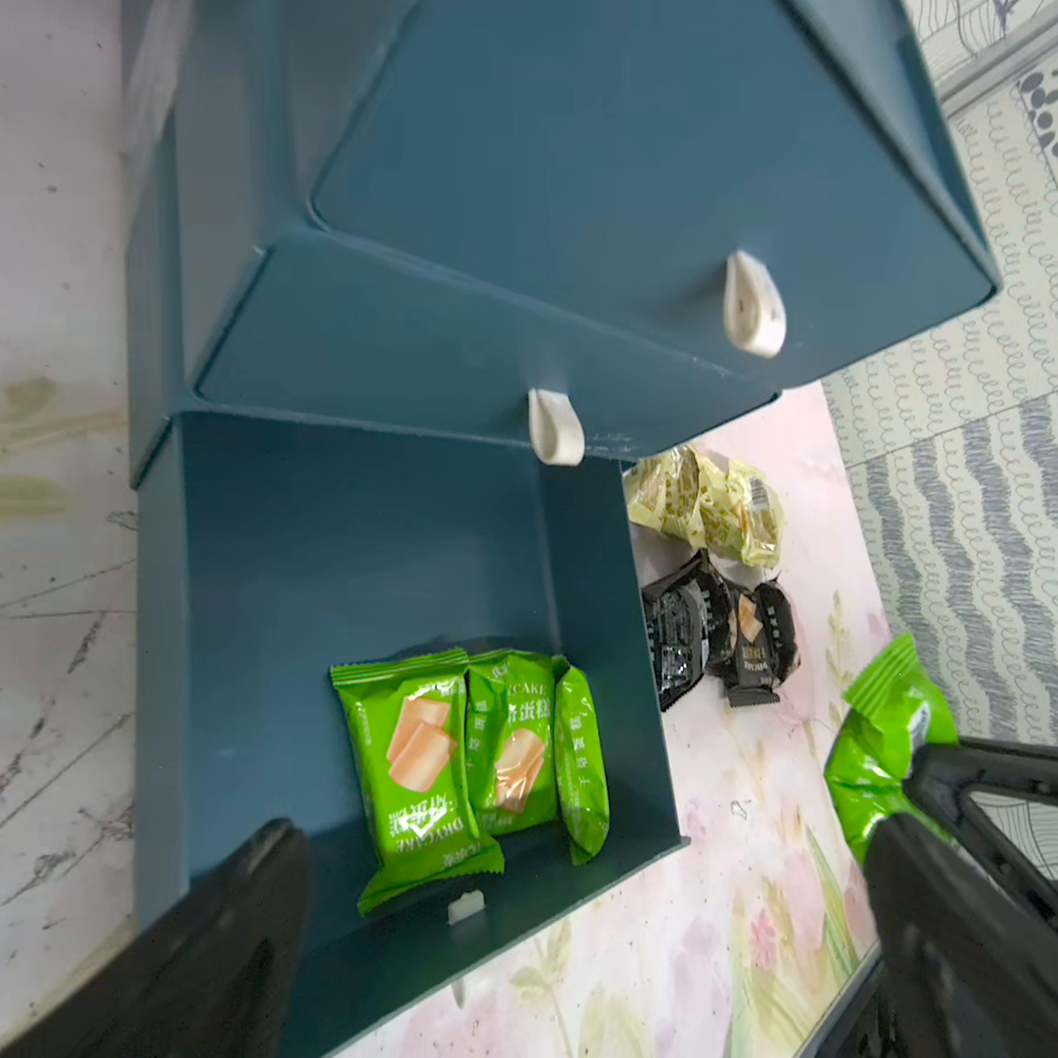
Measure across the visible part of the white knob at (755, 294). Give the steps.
True size ≈ 2.1 cm
Endpoints: (755, 258), (755, 354)
Size in the image = 354 − 258 = 96 px
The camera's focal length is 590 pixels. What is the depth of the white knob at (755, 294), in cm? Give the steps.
Depth = focal length × true size ÷ size in the image = 590 × 2.1 ÷ 96 = 12.9 cm
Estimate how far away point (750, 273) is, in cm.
13.6
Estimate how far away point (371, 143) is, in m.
0.089
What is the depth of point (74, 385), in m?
0.199
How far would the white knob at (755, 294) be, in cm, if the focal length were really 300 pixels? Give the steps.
Depth = focal length × true size ÷ size in the image = 300 × 2.1 ÷ 96 = 6.6 cm
